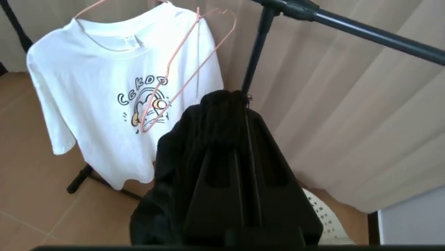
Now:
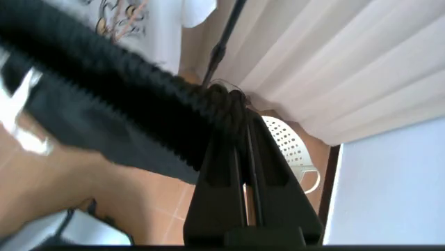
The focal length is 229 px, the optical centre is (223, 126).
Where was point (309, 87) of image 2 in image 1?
[327, 152]
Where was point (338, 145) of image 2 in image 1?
[375, 212]
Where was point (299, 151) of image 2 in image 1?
[329, 221]
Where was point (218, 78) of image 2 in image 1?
hidden
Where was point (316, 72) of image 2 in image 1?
[330, 137]
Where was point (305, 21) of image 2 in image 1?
[309, 94]
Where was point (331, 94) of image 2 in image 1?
[351, 157]
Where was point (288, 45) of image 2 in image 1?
[298, 116]
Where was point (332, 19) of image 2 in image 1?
[333, 90]
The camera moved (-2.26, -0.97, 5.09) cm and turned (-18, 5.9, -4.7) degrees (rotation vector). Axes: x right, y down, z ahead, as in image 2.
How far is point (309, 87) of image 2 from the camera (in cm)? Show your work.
In image 1: (327, 152)
Lens distortion: small
Corrected for the turn = (327, 152) rotated by (18, -5.9, 4.7) degrees = (301, 87)
Disparity in x = 301 - 309 = -8 px, too small to triangulate
Depth by eye ≈ 115.1 cm
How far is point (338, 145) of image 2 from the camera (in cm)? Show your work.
In image 1: (375, 212)
Lens distortion: small
Corrected for the turn = (375, 212) rotated by (18, -5.9, 4.7) degrees = (331, 143)
Disparity in x = 331 - 338 = -7 px, too small to triangulate
Depth by eye ≈ 154.8 cm
